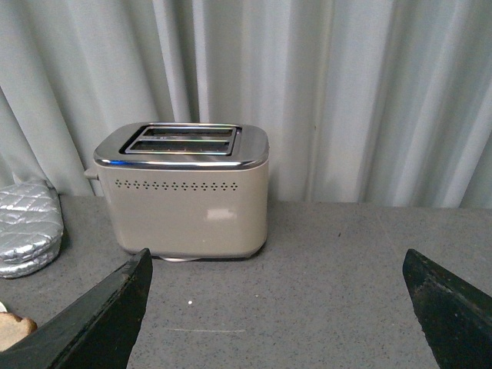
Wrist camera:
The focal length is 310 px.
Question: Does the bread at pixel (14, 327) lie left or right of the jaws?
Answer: left

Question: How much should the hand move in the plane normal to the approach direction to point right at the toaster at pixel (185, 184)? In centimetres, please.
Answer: left: 9.1 centimetres, then down: 13.4 centimetres

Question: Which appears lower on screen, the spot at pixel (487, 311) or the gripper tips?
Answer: the spot at pixel (487, 311)

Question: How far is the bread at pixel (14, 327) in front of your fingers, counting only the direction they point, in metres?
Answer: 0.162 metres

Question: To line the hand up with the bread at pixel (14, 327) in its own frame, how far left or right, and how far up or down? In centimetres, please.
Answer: left: 29.5 centimetres, then down: 26.7 centimetres

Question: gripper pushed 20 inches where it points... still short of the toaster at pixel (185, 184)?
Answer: nope

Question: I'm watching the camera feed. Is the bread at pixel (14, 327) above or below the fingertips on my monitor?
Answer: below

